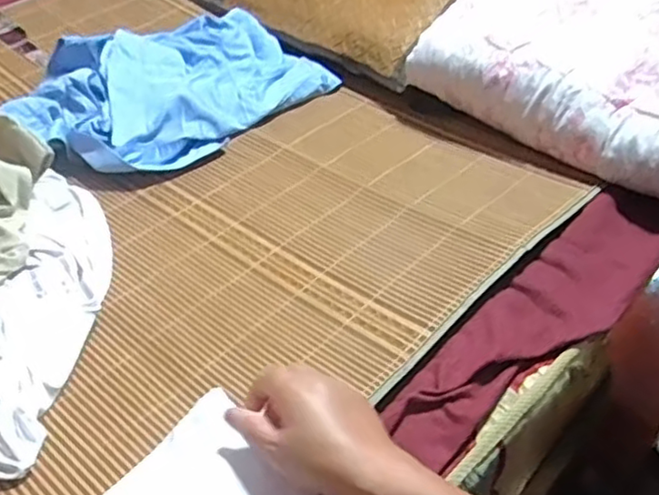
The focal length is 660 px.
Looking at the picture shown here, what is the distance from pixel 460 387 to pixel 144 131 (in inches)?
21.58

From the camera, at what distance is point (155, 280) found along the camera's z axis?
28.17 inches

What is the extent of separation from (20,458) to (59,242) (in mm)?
286

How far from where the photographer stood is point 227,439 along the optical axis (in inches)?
20.09

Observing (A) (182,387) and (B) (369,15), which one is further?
(B) (369,15)

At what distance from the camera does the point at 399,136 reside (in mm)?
903

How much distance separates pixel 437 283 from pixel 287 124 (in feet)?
1.256

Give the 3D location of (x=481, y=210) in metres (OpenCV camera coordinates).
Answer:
(0.173, -0.040, 0.745)

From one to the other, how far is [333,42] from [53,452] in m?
0.688

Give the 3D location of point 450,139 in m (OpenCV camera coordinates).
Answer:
(0.165, -0.142, 0.903)

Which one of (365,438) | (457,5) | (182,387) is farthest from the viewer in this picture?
(457,5)

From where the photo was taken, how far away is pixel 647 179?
728mm

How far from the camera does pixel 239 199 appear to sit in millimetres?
826

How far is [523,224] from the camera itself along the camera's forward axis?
70.7 centimetres

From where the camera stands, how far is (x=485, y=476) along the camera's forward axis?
1.784 feet

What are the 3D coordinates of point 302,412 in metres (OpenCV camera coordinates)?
(-0.018, 0.116, 0.458)

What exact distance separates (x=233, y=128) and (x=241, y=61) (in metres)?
0.179

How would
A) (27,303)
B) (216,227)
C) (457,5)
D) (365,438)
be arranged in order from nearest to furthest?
1. (365,438)
2. (27,303)
3. (216,227)
4. (457,5)

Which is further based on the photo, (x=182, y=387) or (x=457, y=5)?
(x=457, y=5)

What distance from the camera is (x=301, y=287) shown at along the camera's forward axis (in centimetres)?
69.3

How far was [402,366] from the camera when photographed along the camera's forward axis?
0.593 metres

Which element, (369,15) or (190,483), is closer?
(190,483)

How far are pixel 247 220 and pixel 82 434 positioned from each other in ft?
1.017
